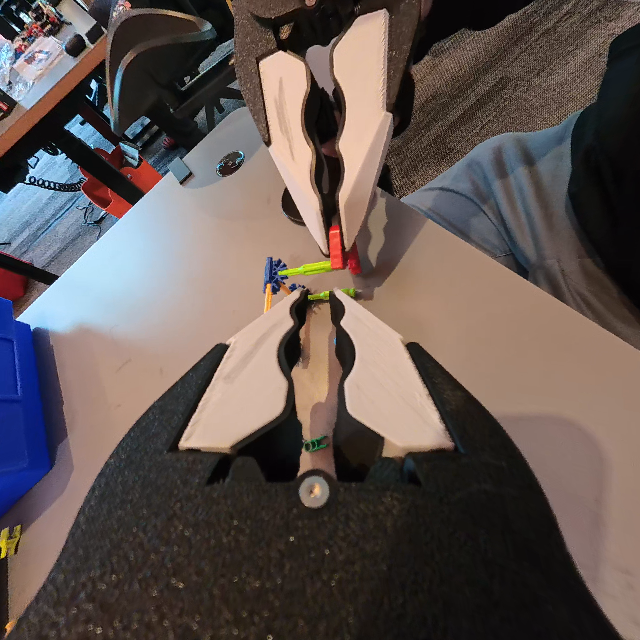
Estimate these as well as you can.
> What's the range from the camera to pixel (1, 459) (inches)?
7.5 in
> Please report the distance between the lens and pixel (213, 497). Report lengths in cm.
5.0 cm
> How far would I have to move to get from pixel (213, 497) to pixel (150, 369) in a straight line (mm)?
216 mm
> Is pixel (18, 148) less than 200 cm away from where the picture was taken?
yes
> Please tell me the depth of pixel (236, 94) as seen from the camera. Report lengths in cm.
148.1 cm
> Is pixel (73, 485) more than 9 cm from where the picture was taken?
yes
